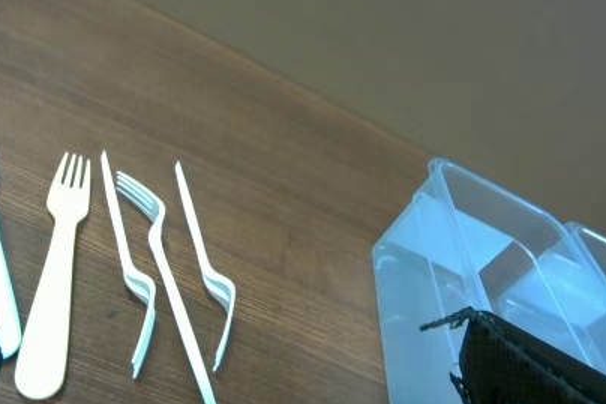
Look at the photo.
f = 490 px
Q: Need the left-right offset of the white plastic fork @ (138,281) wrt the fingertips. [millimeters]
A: My estimate is 55 millimeters left.
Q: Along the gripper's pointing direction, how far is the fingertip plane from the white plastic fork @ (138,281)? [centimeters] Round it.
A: 16 centimeters along the approach axis.
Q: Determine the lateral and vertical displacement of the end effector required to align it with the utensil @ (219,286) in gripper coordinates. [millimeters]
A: Shift 8 millimeters left and 137 millimeters down.
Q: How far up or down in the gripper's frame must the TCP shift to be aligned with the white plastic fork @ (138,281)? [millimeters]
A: Move 118 millimeters down.
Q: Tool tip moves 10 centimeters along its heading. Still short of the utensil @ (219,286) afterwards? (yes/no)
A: yes
